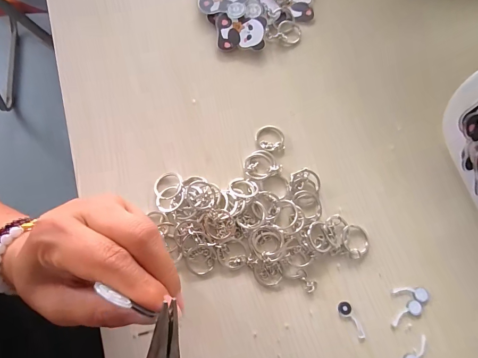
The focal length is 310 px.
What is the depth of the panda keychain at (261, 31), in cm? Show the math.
Endpoints: (217, 31), (301, 37)
Real span ≈ 8.1 cm
Apparent span = √((301 - 217)² + (37 - 31)²) = 84 px
Depth = focal length × real span / apparent span = 310 × 8.1 / 84 = 29.9 cm
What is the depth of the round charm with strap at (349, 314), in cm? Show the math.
Endpoints: (341, 301), (361, 340)
Real span ≈ 3.3 cm
Apparent span = √((361 - 341)² + (340 - 301)²) = 44 px
Depth = focal length × real span / apparent span = 310 × 3.3 / 44 = 23.2 cm
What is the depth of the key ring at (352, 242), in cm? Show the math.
Endpoints: (355, 225), (355, 259)
Real span ≈ 2.8 cm
Apparent span = 259 - 225 = 34 px
Depth = focal length × real span / apparent span = 310 × 2.8 / 34 = 25.5 cm
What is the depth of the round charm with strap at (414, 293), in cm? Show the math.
Endpoints: (393, 289), (429, 299)
Real span ≈ 2.9 cm
Apparent span = √((429 - 393)² + (299 - 289)²) = 37 px
Depth = focal length × real span / apparent span = 310 × 2.9 / 37 = 24.3 cm
